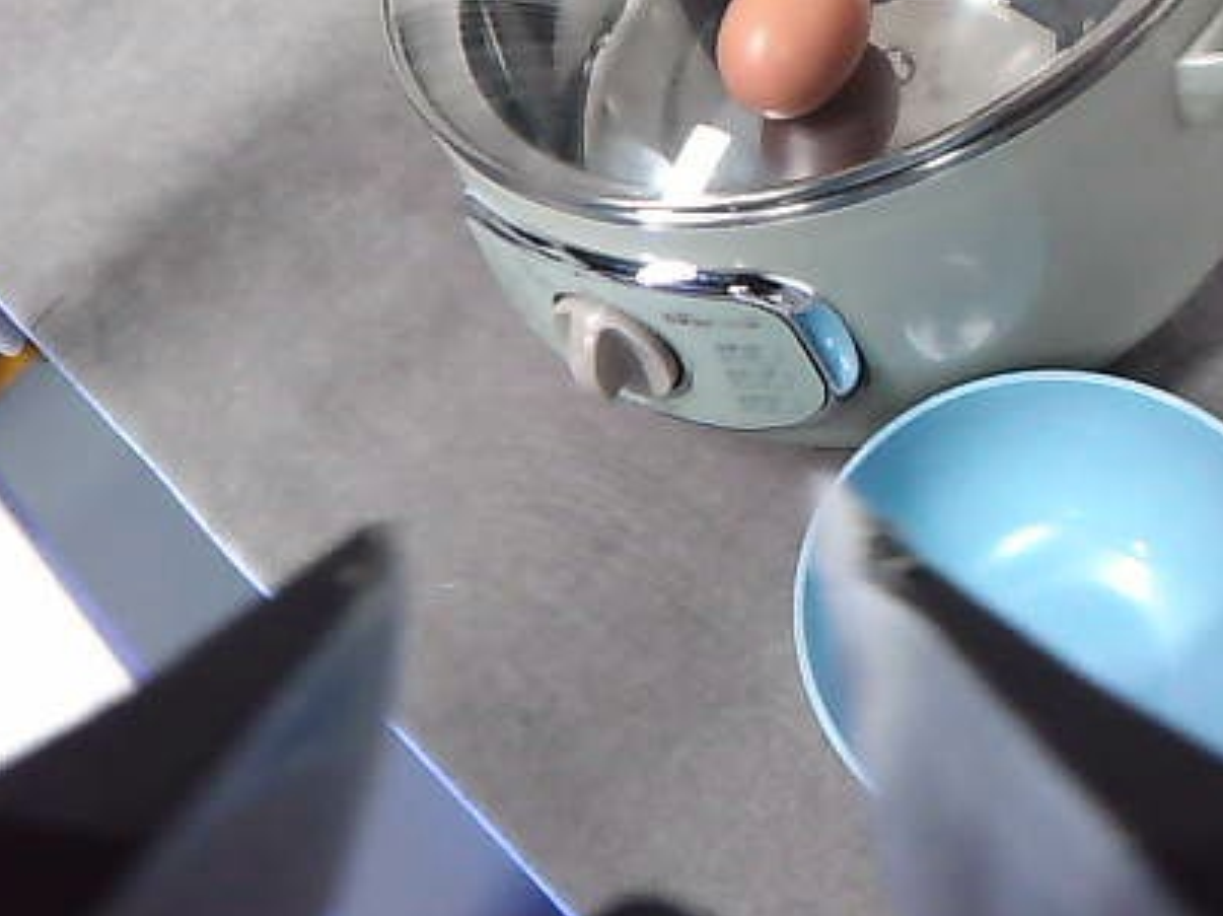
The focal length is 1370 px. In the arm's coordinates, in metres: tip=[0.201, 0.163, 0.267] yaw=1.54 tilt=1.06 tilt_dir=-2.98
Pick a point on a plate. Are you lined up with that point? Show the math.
Plate: pixel (1063, 576)
Going straight down, the gripper lands: below the image
Error right in the image ~ 0.044 m
Error up in the image ~ 0.104 m
Image right, in the arm's axes = (cos(yaw), sin(yaw)) = (cos(1.54), sin(1.54)) = (0.031, 1.000)
Image up, in the arm's axes = (-sin(yaw), cos(yaw)) = (-1.000, 0.031)
Move = error right * image right + error up * image up = 0.044 * (0.031, 1.000) + 0.104 * (-1.000, 0.031) = (-0.103, 0.047) m
Goal = tip + move = (0.201, 0.163) + (-0.103, 0.047) = (0.098, 0.210) m
Length of the move = sqrt((-0.103)**2 + 0.047**2) = 0.113 m
Lined up (within 0.02 m)? 0.113 >= 0.02, so no
